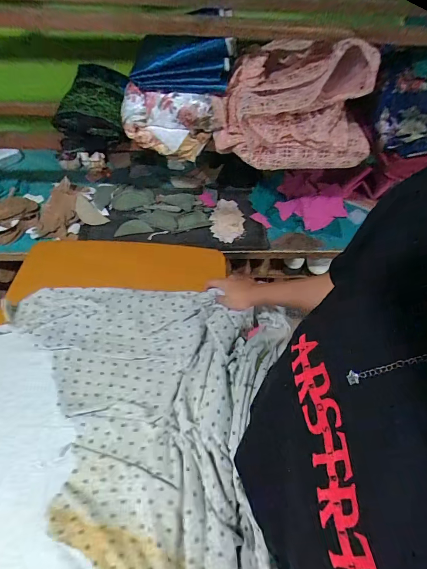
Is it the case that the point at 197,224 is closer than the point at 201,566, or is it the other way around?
the point at 201,566

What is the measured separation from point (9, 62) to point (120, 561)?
1.11 m

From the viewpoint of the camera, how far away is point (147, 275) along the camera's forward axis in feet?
2.71

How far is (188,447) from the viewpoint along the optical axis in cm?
52.0

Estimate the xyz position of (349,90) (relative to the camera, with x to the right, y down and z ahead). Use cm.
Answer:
(26.8, -38.1, 64.2)

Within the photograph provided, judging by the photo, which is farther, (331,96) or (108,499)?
(331,96)

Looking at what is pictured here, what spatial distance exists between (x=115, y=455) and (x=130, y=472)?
0.131 feet

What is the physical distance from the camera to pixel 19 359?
24.55 inches

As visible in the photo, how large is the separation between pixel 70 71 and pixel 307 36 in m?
0.61

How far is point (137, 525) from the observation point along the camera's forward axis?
479mm

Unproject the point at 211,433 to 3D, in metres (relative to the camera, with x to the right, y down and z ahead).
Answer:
(-0.003, 0.235, 0.515)

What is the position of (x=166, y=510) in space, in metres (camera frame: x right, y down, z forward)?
(-0.068, 0.326, 0.471)

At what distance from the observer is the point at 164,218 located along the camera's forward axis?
92.2cm

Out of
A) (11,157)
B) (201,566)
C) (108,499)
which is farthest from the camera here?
(11,157)

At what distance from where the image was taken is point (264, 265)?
109.6 centimetres

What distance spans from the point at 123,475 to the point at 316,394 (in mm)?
411

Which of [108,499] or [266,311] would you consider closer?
[108,499]

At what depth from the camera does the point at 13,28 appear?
2.303 feet

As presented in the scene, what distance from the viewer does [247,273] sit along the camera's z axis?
1.13 m

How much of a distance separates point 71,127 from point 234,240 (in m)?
0.47

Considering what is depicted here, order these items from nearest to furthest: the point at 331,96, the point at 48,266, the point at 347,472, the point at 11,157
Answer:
the point at 347,472 < the point at 331,96 < the point at 48,266 < the point at 11,157

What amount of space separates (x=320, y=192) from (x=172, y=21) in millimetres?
611

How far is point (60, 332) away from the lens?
2.136ft
